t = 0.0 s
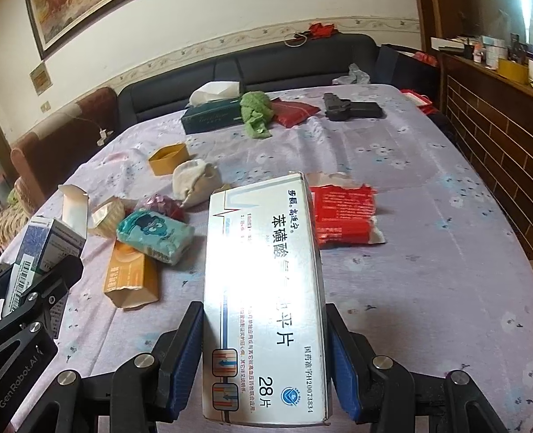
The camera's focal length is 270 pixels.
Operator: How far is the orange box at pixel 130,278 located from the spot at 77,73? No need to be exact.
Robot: 100 inches
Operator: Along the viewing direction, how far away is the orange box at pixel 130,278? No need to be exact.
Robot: 9 inches
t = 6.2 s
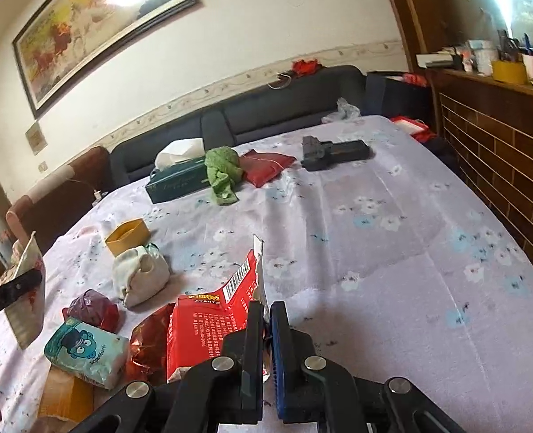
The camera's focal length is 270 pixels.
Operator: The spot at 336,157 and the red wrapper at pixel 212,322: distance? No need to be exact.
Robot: 14 inches
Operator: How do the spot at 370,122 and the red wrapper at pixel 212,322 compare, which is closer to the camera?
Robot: the red wrapper at pixel 212,322
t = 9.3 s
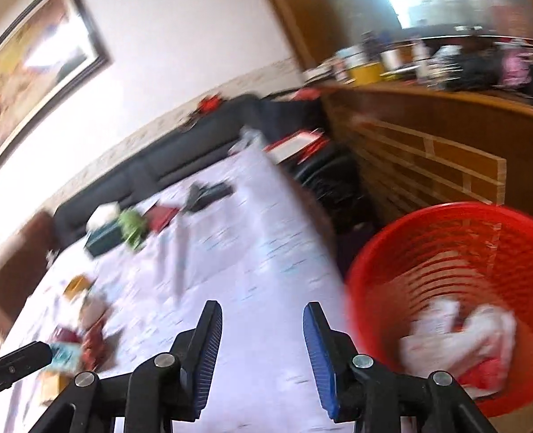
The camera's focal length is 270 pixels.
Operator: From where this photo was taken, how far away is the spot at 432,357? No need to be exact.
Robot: 8 inches
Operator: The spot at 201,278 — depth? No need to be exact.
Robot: 15 inches
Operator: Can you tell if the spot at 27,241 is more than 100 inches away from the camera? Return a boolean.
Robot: false
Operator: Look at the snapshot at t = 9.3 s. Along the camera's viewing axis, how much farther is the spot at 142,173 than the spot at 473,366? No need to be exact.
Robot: 57 inches
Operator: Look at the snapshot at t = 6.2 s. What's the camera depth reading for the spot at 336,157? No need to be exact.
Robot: 17 inches
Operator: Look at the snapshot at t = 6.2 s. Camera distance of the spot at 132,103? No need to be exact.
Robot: 69 inches
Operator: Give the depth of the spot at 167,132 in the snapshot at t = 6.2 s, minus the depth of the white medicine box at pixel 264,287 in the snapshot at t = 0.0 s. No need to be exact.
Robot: 60 inches
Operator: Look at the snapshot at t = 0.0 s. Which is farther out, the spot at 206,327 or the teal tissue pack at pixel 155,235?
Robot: the teal tissue pack at pixel 155,235
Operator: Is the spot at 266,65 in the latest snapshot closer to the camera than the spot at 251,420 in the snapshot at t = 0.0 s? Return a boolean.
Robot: false
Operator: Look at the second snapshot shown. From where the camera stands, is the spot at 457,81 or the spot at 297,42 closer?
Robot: the spot at 457,81
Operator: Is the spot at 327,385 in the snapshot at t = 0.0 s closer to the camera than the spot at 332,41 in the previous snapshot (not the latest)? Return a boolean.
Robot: true
